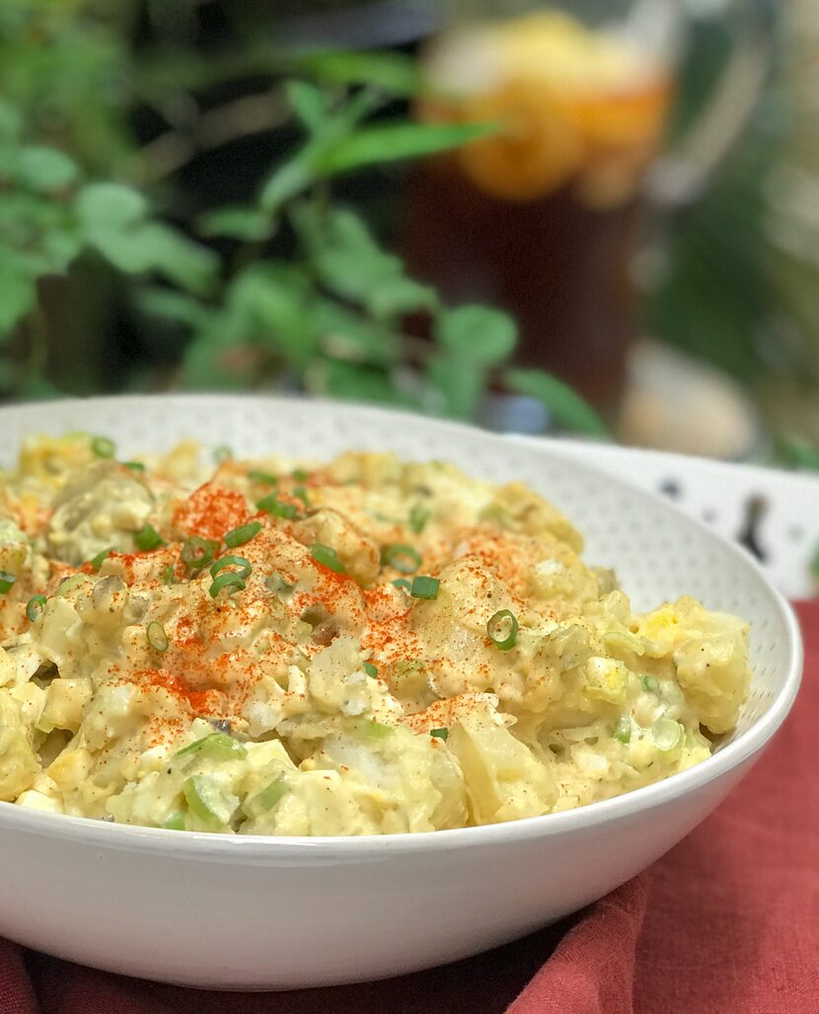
Question: Guess how far the round green leaf at [478, 334] is from the lens.
(A) 373 millimeters
(B) 186 millimeters
(C) 748 millimeters
Answer: (C)

Question: What's the depth of the green plant leaf at [397, 144] in this frame?
(A) 233 millimeters
(B) 737 millimeters
(C) 415 millimeters
(D) 131 millimeters
Answer: (B)

